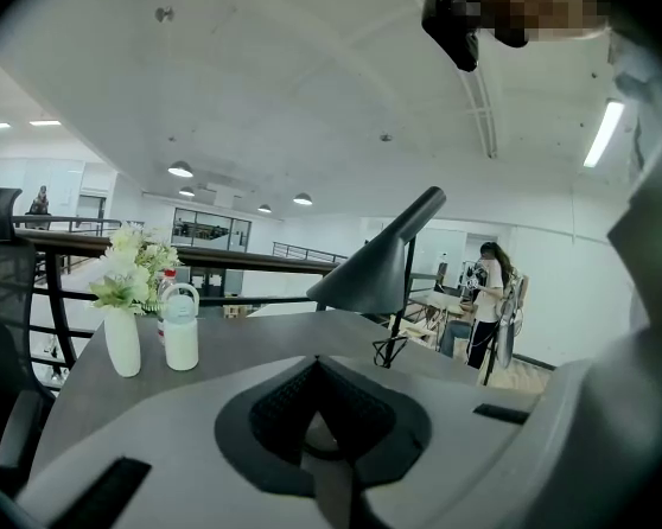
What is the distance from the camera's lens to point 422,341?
1281 millimetres

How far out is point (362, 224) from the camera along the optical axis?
5.003 meters

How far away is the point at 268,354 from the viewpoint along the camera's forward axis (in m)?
0.520

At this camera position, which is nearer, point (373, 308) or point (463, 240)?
point (373, 308)

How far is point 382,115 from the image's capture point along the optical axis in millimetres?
2696

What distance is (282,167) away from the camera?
17.113ft

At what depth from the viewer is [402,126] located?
2868 mm

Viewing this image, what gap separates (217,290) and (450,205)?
8.673m

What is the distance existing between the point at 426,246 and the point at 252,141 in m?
5.133

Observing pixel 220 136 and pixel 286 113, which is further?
pixel 220 136

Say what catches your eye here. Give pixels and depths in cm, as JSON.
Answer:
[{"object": "lamp", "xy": [381, 273], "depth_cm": 24.7}]

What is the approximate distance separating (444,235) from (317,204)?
392.6 centimetres

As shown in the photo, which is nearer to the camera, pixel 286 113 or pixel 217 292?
pixel 286 113

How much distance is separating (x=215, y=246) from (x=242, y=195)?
2.309 m

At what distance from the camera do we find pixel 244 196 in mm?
6224

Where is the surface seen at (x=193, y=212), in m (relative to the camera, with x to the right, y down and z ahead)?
(-5.246, -2.013, 5.675)

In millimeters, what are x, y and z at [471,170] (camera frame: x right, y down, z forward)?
(2898, -1918, 2926)

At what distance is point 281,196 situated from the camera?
21.664 ft
